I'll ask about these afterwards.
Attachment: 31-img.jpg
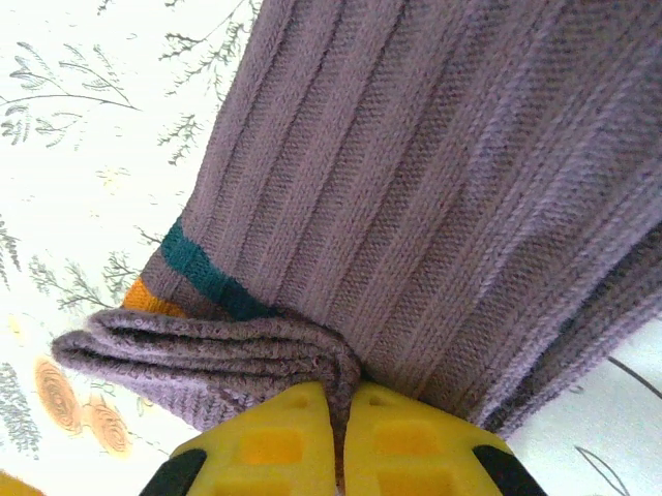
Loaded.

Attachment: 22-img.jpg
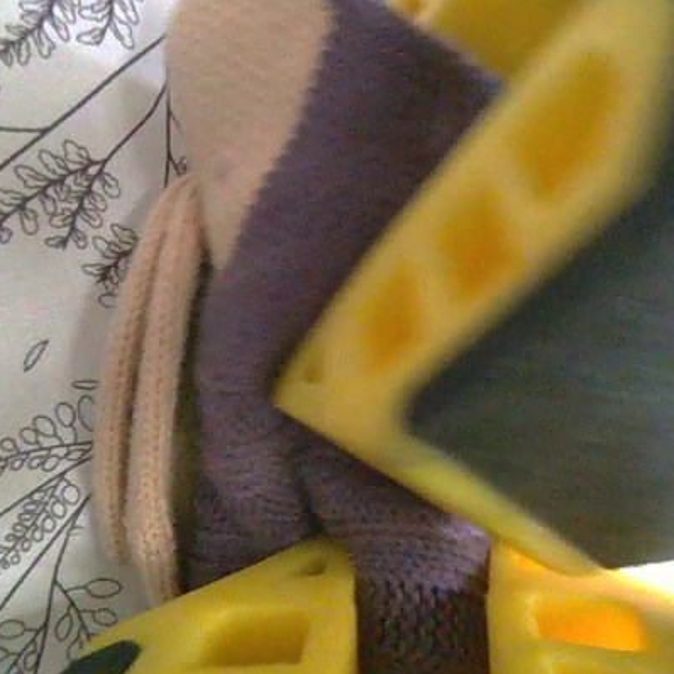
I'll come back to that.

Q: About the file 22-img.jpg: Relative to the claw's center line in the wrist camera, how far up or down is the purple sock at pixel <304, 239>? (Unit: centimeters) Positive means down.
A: -4.7
